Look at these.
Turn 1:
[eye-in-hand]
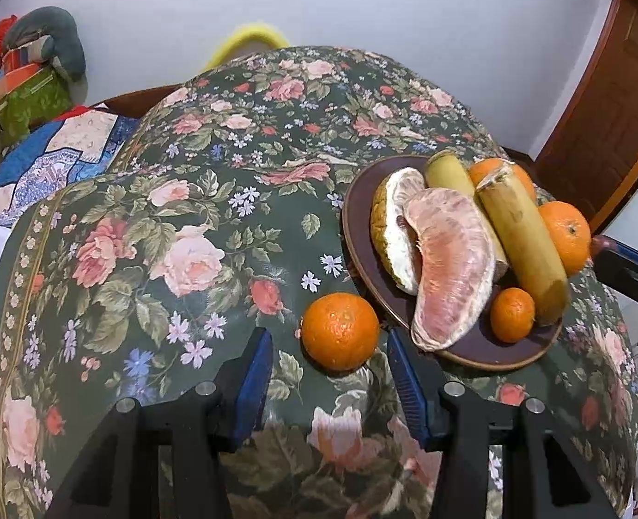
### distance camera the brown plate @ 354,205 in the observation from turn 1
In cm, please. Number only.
18.6

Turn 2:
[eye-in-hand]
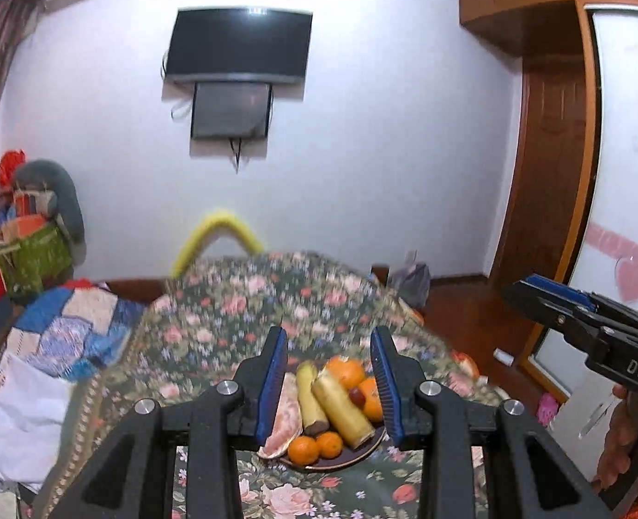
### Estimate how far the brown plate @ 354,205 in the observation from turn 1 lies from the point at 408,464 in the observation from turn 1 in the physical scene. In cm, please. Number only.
15.8

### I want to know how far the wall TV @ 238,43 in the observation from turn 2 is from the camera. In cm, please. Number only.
108.0

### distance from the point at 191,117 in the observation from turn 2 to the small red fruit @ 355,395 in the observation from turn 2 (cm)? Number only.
138.6

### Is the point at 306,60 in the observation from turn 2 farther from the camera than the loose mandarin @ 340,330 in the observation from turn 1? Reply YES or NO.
YES

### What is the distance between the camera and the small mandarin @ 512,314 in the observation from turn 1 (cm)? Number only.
13.5

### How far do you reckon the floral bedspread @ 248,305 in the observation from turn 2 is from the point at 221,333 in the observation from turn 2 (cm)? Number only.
10.6

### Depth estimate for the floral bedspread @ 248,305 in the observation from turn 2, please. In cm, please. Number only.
65.9

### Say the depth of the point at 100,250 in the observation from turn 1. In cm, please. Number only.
14.2

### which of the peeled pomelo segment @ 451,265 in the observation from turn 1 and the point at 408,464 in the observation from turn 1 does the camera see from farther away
peeled pomelo segment @ 451,265 in the observation from turn 1

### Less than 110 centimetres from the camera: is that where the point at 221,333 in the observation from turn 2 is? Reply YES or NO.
YES

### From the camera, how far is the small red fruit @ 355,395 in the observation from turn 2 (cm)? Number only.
33.1

